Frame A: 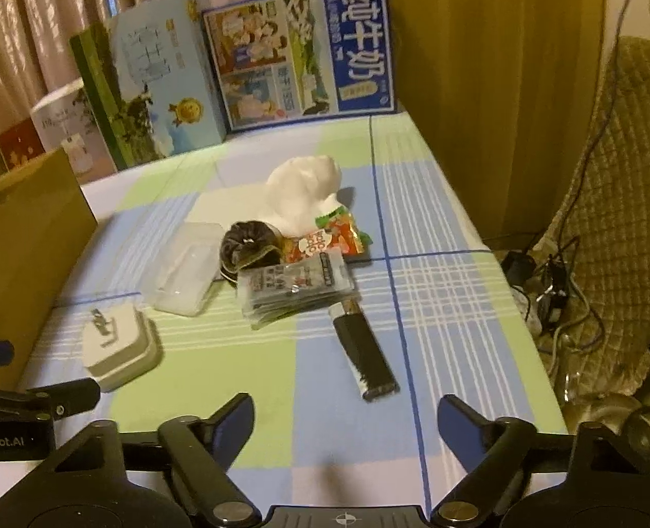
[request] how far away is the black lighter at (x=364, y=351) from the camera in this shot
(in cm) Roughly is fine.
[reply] Around 25 centimetres
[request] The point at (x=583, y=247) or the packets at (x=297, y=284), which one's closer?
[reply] The packets at (x=297, y=284)
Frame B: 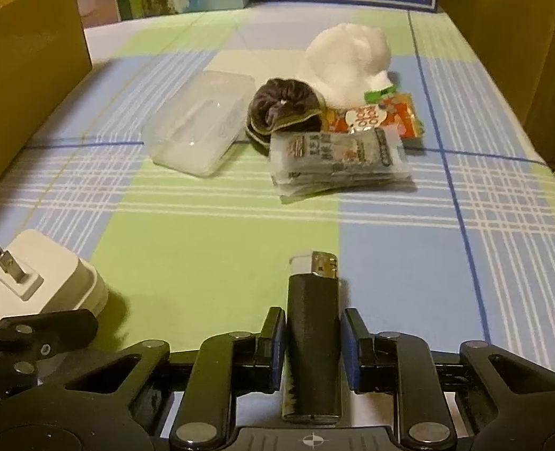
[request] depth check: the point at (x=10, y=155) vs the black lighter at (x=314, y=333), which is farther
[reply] The point at (x=10, y=155)
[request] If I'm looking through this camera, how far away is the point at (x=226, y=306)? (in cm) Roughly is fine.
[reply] Around 20 centimetres
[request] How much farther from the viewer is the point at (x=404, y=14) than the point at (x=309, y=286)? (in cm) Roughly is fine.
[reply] Around 34 centimetres
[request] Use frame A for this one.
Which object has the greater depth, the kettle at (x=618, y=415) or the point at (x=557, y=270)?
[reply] The point at (x=557, y=270)
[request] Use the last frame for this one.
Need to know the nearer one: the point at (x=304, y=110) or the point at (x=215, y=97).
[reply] The point at (x=304, y=110)
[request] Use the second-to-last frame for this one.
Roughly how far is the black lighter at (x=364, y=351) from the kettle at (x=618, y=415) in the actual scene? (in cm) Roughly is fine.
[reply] Around 30 centimetres
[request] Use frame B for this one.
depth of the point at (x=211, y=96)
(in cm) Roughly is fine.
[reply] Around 34 centimetres
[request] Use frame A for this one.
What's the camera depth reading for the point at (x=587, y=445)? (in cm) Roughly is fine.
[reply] Around 6 centimetres
